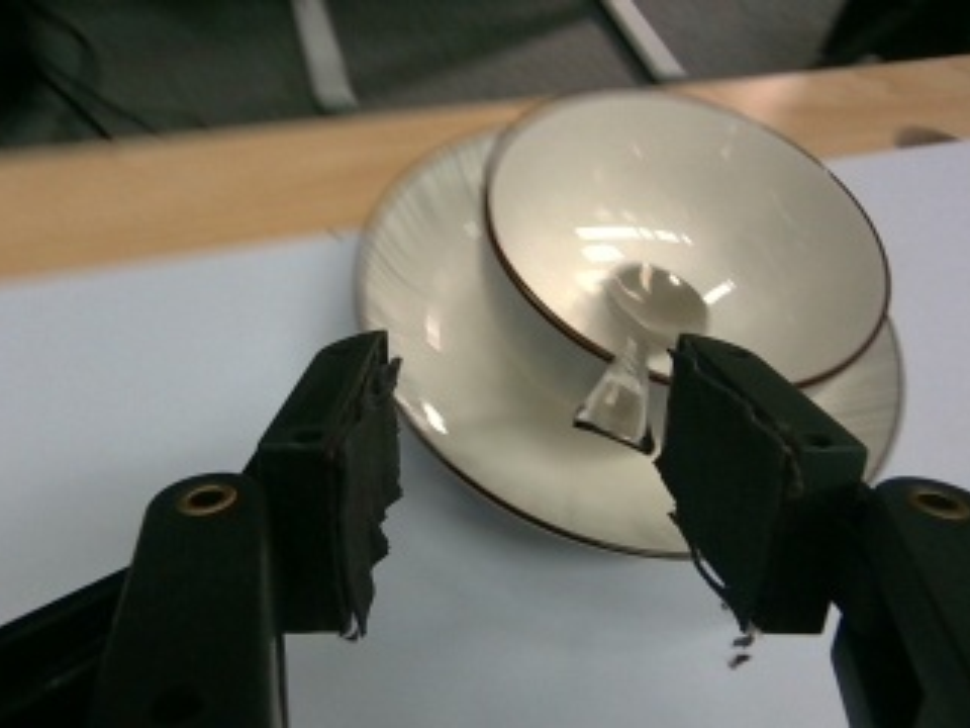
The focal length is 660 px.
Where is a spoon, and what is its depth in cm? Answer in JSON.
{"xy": [656, 301], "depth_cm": 21.9}
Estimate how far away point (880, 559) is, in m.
0.067
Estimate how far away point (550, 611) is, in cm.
18.9
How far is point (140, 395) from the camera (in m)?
0.214
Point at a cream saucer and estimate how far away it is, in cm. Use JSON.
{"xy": [480, 368], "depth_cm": 22.1}
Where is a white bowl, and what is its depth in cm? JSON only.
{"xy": [638, 177], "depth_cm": 21.6}
